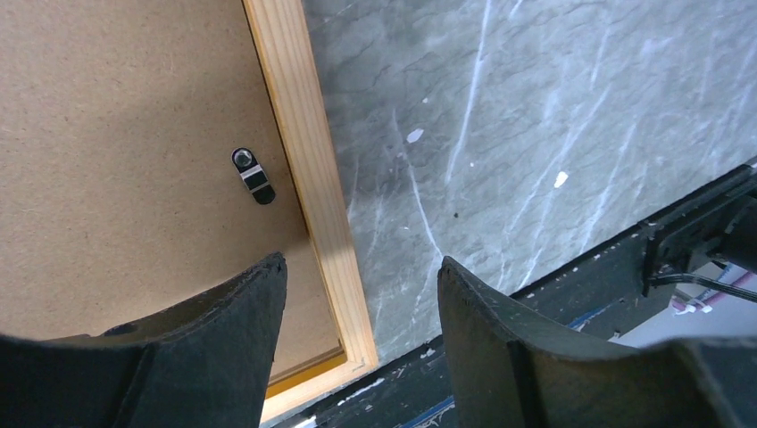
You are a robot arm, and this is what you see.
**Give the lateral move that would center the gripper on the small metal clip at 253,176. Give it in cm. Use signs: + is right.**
-3.8

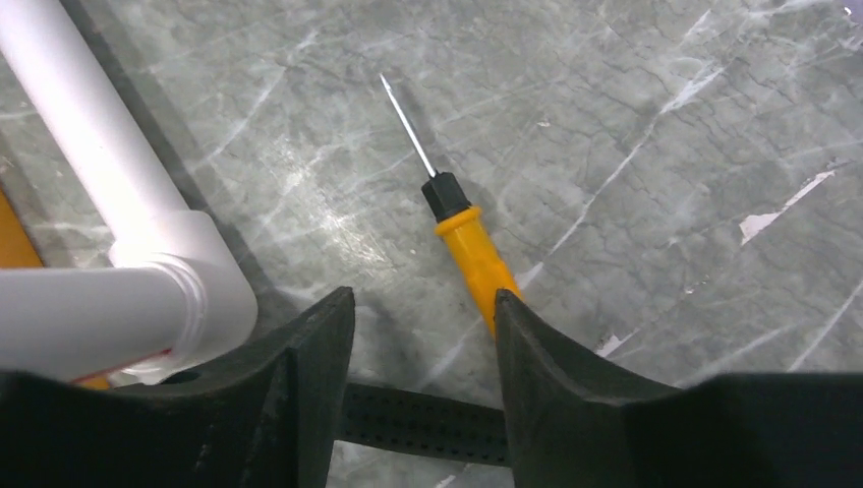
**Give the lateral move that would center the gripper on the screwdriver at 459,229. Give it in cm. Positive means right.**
1.3

